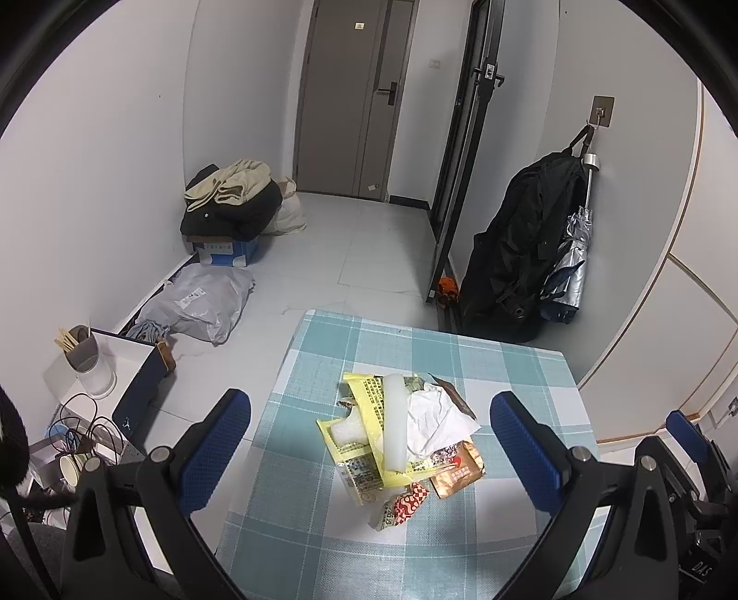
Operator: How far from the white foam strip at pixel <396, 420> is the box at pixel <223, 253>?
Robot: approx 1088 mm
Operator: Let me know the depth of the black coat at pixel <521, 240>.
Robot: Estimated at 402 mm.
Operator: Not the pixel distance, the real one: how far is the crumpled white tissue at pixel <438, 420> from the red-and-white wrapper at pixel <406, 503>?
Robot: That's roughly 75 mm.
Operator: Along the optical axis, what's the offset from the point at <159, 466> to the brown packet at pixel <459, 471>?
Robot: About 162 mm further away.
Operator: what is distance between the point at <175, 408> and the brown packet at pixel <459, 471>
Robot: They're about 673 mm apart.
Operator: Give me the range from the camera to the checked teal tablecloth at pixel <323, 351>.
Robot: Maybe 315 mm.
